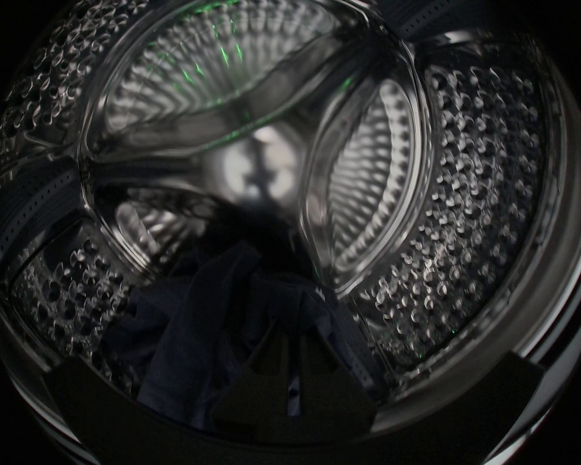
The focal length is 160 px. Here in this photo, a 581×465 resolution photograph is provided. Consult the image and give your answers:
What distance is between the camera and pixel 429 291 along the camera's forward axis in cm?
17.0

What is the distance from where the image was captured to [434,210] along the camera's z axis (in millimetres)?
189

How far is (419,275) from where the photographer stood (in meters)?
0.192

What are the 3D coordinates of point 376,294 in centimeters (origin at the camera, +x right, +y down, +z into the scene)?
(15.0, 10.8, 24.1)

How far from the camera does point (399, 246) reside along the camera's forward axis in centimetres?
23.3

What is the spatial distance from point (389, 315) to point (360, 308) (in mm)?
54

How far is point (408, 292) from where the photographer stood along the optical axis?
0.648ft

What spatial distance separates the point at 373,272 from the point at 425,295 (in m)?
0.098

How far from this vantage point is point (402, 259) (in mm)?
225

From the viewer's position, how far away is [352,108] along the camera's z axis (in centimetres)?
12.3

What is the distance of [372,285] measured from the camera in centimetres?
25.3

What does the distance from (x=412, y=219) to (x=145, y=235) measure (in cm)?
40.2

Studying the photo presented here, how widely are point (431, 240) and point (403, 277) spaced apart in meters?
0.073

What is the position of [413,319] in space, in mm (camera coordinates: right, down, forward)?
(180, 127, 175)

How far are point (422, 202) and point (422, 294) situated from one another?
0.142m

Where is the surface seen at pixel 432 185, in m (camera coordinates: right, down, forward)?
(0.223, -0.073, 0.189)

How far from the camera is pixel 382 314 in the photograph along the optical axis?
219 millimetres

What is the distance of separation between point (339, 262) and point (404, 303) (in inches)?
4.95
